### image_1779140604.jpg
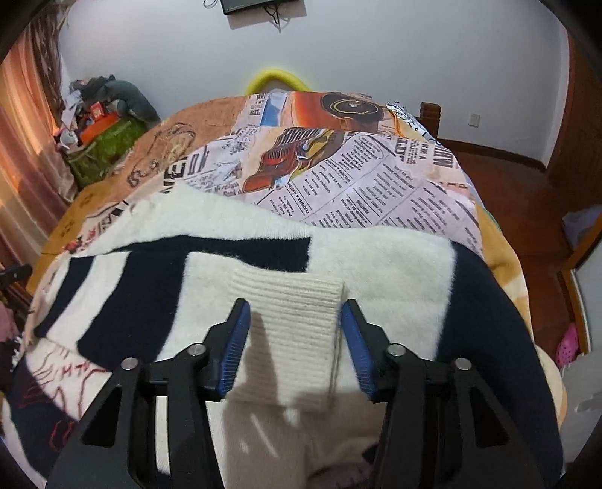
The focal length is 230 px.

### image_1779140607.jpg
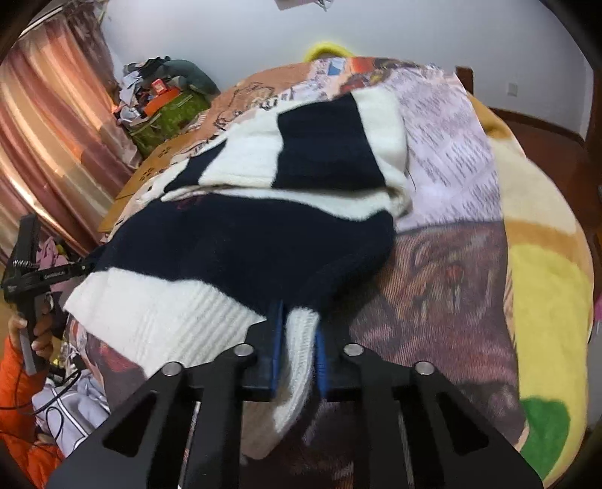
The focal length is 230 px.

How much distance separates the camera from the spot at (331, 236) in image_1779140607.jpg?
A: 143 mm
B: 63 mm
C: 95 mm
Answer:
A
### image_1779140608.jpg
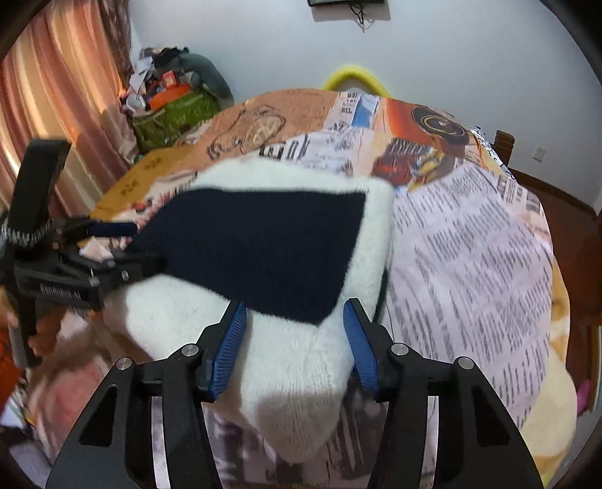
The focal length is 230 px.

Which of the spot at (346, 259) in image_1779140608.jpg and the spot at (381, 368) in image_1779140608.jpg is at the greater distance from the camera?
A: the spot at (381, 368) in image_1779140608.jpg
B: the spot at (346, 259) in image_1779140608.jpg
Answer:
B
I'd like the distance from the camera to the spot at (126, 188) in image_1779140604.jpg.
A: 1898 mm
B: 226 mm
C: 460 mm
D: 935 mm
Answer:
C
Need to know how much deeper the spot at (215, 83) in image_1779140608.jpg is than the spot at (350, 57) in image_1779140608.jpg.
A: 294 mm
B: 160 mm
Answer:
A
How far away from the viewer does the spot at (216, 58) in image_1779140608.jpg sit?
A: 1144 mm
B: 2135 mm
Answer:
A
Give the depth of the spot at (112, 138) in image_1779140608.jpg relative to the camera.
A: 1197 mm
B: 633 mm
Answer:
A
